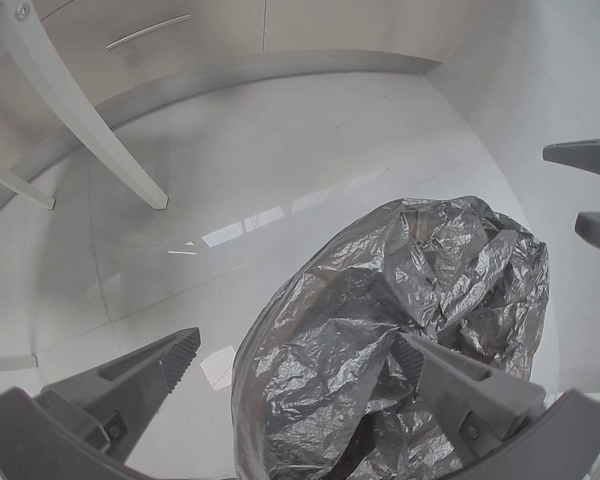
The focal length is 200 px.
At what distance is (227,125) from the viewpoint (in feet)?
1.32

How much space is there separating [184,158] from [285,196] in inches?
9.01

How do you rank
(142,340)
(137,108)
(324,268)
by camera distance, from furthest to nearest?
(137,108), (142,340), (324,268)

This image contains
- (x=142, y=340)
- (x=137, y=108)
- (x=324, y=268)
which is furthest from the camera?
(x=137, y=108)

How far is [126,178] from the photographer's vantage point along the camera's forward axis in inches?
8.63

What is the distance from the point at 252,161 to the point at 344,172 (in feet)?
0.64

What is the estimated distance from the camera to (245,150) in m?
0.39

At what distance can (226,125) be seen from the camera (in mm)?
403

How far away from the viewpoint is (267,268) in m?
0.34

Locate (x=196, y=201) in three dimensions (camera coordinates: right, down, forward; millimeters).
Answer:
(-191, -71, 345)

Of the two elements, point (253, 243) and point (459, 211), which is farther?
point (253, 243)

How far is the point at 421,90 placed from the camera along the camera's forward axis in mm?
623

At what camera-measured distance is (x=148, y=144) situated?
357 mm

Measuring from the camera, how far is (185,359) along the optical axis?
0.250ft

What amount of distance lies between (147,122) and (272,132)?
0.32 metres

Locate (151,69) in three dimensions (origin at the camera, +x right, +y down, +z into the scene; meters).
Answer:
(-0.288, -0.335, 0.258)

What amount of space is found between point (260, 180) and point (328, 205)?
0.14m

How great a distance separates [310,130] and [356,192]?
18.6 cm

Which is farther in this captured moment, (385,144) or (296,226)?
(385,144)

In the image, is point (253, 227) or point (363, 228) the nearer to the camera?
point (363, 228)

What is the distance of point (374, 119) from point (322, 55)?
0.24 metres

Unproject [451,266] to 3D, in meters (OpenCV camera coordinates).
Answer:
(0.097, 0.017, 0.112)

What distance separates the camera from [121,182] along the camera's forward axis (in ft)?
1.06
